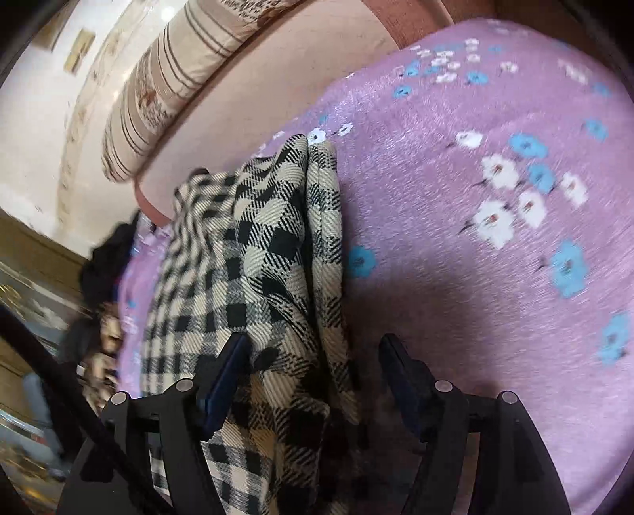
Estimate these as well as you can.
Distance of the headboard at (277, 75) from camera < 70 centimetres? Yes.
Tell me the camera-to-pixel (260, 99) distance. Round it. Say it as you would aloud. Thirty-three centimetres.
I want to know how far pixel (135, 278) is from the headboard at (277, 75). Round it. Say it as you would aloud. Sixty-two centimetres.
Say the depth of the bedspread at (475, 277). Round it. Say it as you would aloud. Ten centimetres.
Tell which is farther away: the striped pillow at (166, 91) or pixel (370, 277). The striped pillow at (166, 91).
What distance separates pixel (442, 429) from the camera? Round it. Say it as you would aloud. Five centimetres.
